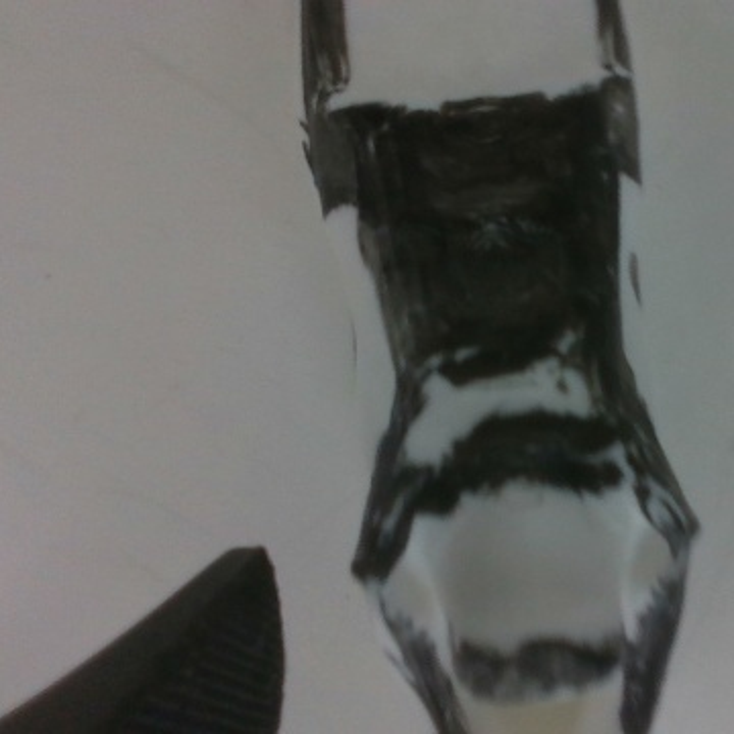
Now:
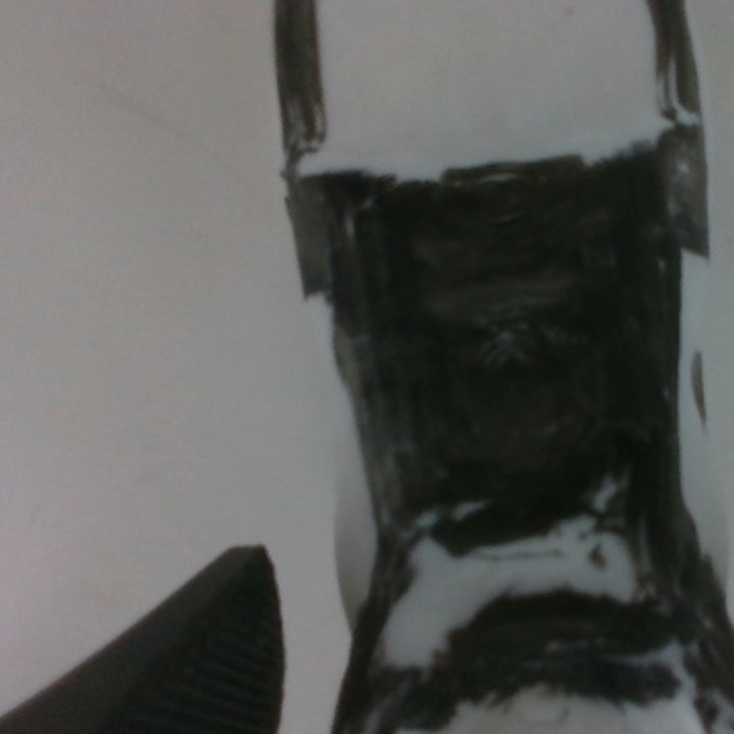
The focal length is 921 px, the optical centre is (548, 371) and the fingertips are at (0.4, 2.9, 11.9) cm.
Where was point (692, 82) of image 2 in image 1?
[625, 46]
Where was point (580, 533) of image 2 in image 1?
[548, 369]
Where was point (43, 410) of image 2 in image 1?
[88, 328]
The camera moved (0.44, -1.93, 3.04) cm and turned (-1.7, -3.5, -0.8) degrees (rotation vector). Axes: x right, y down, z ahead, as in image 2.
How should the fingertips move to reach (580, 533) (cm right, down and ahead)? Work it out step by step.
In image 1: (548, 369)
Lens distortion: small
Without the rotation = (548, 369) rotated by (1.7, 3.5, 0.8) degrees = (605, 342)
Disparity in y = 342 - 533 = -191 px
Pixels from centre = 342 - 371 = -29 px
Depth = (focal length * move down - pixels from centre * move ahead) / disparity = (921 * (-1.93) - (-29) * 3.04) / (-191) = (-1777.53 - (-88.16)) / (-191) = -1689.37 / (-191) = 8.8 cm
Right of the camera = (x - centre x) * depth / focal length = (580 - 548) * 8.8 / 921 = 0.3 cm
Down from the camera = (y - centre y) * depth / focal length = (533 - 371) * 8.8 / 921 = 1.5 cm
Offset = (right, down, depth) - fingertips = (0.3, 1.5, 8.8) - (0.4, 2.9, 11.9) = (-0.1, -1.4, -3.1) cm
Between the fingers? no
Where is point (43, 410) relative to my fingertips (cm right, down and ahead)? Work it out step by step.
In image 1: (88, 328)
Lens distortion: small
Without the rotation = (88, 328) rotated by (1.7, 3.5, 0.8) degrees = (156, 296)
Disparity in y = 296 - 410 = -114 px
Pixels from centre = 296 - 371 = -75 px
Depth = (focal length * move down - pixels from centre * move ahead) / disparity = (921 * (-1.93) - (-75) * 3.04) / (-114) = (-1777.53 - (-228)) / (-114) = -1549.53 / (-114) = 13.6 cm
Right of the camera = (x - centre x) * depth / focal length = (43 - 548) * 13.6 / 921 = -7.5 cm
Down from the camera = (y - centre y) * depth / focal length = (410 - 371) * 13.6 / 921 = 0.6 cm
Offset = (right, down, depth) - fingertips = (-7.5, 0.6, 13.6) - (0.4, 2.9, 11.9) = (-7.9, -2.3, 1.7) cm
Between the fingers? no
